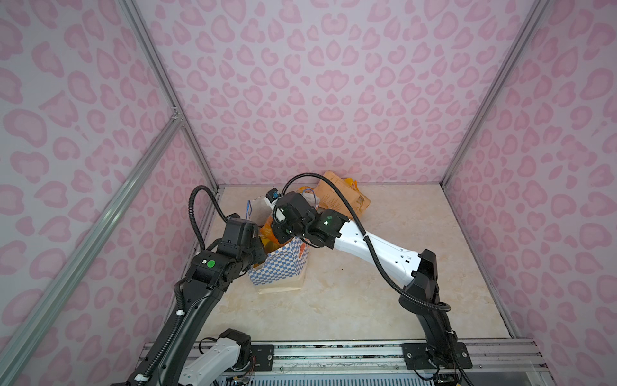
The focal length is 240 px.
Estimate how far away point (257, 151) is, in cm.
110.8
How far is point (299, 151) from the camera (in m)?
1.11
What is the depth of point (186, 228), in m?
1.03
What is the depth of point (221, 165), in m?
1.16
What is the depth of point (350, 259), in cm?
96.0
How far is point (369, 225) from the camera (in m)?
1.06
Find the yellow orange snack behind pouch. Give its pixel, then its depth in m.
(349, 180), 1.184 m
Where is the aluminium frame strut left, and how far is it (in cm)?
(160, 144), 80.5 cm
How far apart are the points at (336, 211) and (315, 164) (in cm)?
64.3
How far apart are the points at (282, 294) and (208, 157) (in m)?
0.71
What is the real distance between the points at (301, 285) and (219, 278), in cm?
48.9
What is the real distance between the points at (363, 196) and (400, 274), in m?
0.60
